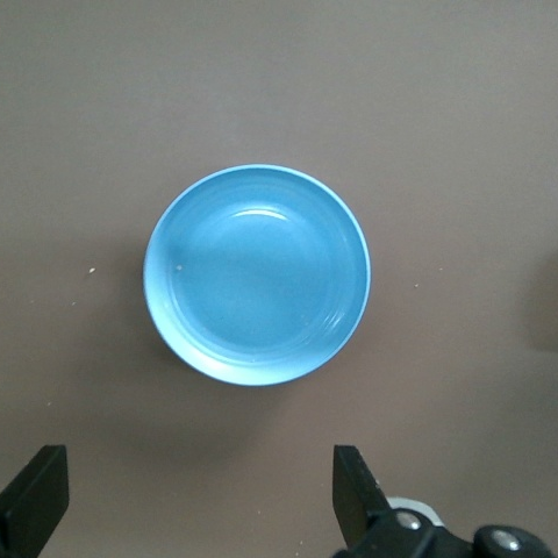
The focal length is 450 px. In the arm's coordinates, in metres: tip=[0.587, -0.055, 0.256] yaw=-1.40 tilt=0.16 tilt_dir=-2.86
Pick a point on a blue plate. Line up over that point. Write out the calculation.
Blue plate: pixel (258, 270)
Where the gripper would land: (214, 282)
Offset right in the image ≈ 0.041 m
Offset up in the image ≈ 0.010 m
Image right, in the arm's axes = (cos(yaw), sin(yaw)) = (cos(-1.40), sin(-1.40)) = (0.170, -0.985)
Image up, in the arm's axes = (-sin(yaw), cos(yaw)) = (0.985, 0.170)
Move = offset right × image right + offset up × image up = 0.041 × (0.170, -0.985) + 0.010 × (0.985, 0.170) = (0.017, -0.039) m
New position = tip + move = (0.587, -0.055) + (0.017, -0.039) = (0.604, -0.094) m
Length of the move = √(0.017² + (-0.039)²) = 0.043 m
Lined up already (within 0.02 m)? 0.043 ≥ 0.02, so no
